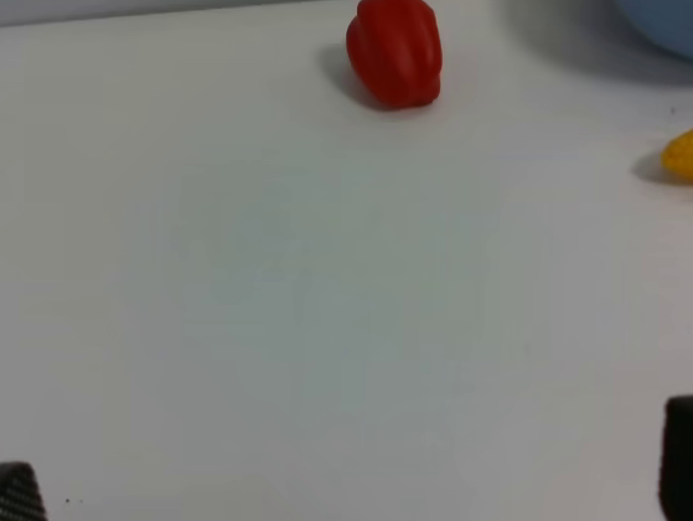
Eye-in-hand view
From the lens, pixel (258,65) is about 61 centimetres away.
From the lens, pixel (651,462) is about 37 centimetres away.
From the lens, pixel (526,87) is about 57 centimetres away.
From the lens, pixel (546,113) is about 55 centimetres away.
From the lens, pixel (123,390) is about 41 centimetres away.
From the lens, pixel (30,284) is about 46 centimetres away.
